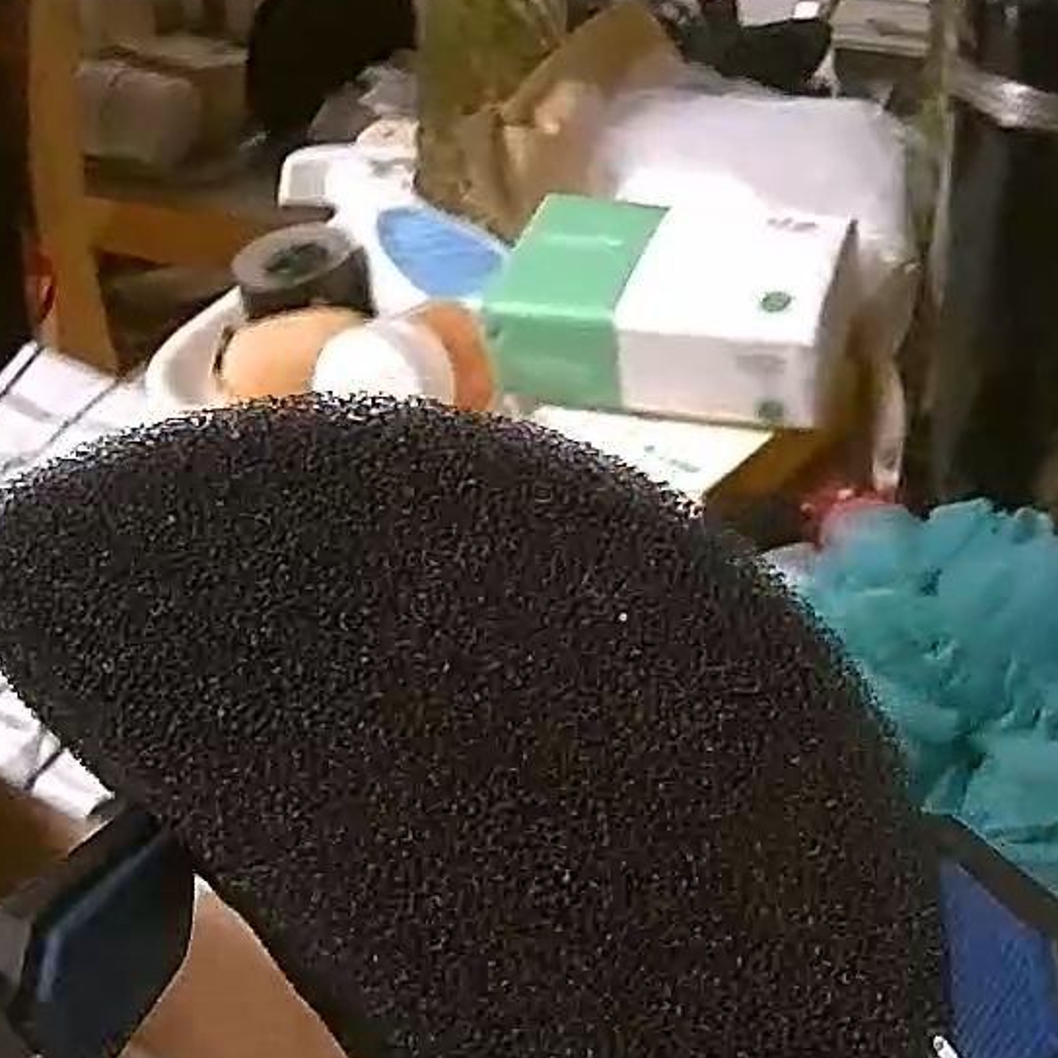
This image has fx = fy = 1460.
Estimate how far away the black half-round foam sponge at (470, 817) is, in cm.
11.9
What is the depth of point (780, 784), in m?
0.11
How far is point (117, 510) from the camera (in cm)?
11.3
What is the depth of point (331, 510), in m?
0.11
